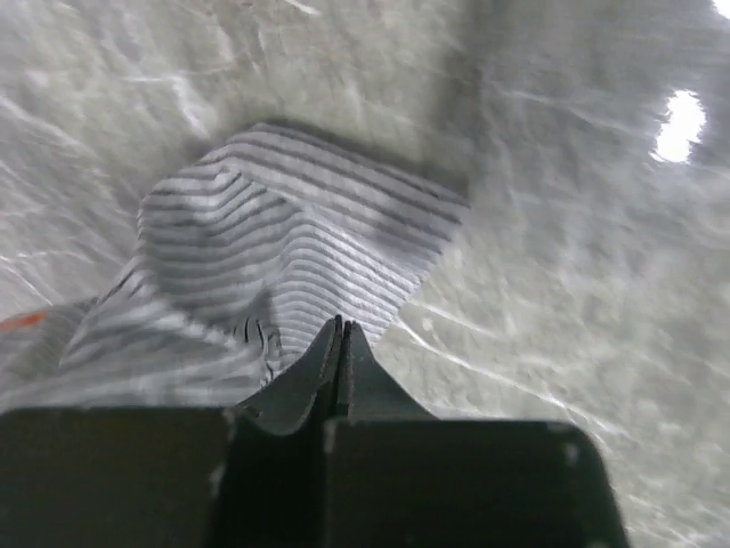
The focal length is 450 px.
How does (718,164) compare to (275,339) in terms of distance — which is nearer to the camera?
(718,164)

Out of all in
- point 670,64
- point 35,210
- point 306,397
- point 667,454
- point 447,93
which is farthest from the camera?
point 35,210

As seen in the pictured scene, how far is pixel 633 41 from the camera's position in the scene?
0.104 meters

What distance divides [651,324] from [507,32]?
11.7cm

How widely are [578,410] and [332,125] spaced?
177mm

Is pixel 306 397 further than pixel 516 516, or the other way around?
pixel 306 397

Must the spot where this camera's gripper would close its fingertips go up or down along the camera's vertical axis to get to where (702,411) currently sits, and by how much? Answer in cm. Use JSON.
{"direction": "down", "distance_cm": 3.9}

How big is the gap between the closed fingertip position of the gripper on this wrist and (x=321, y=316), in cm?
6.3

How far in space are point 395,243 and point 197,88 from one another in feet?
0.296

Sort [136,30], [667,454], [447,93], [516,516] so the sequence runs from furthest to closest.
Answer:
[667,454], [136,30], [447,93], [516,516]

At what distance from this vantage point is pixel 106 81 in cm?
17.2

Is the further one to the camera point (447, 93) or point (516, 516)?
point (447, 93)

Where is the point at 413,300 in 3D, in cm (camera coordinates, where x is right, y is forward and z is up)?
(2.2, 20.1, -1.1)

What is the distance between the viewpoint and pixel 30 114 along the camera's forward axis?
0.204 m

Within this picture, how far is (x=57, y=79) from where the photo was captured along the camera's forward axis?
18.1cm

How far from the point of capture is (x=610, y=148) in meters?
0.124

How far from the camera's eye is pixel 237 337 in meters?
0.164

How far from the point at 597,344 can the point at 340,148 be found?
0.420ft

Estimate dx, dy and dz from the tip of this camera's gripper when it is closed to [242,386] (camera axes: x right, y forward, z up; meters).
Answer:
(-0.039, 0.016, -0.023)

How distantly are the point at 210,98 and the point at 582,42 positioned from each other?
0.398 ft

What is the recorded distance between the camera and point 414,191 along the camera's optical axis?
0.477 feet

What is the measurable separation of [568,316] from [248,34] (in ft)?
0.500

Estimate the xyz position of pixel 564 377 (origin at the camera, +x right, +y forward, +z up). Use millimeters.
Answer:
(92, 203, -46)

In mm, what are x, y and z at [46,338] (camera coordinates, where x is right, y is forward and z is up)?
(-118, 164, -23)

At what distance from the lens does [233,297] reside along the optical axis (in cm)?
16.7

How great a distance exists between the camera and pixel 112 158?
0.205m

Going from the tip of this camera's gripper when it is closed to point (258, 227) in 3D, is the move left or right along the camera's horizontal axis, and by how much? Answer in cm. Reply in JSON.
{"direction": "left", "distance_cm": 3.4}
